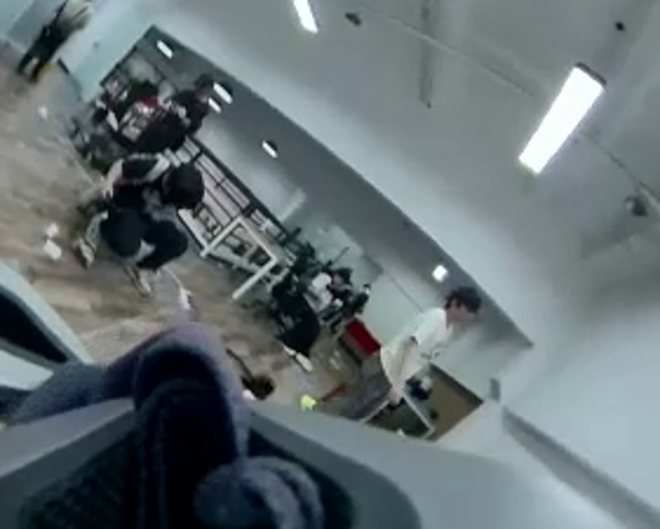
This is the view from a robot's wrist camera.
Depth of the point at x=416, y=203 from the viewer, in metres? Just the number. 4.417
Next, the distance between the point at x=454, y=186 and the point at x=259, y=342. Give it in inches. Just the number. 112.0
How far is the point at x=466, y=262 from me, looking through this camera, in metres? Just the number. 4.197
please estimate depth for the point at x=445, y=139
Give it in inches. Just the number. 175.1
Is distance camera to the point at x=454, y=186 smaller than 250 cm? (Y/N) N.
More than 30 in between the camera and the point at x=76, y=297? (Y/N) Y.
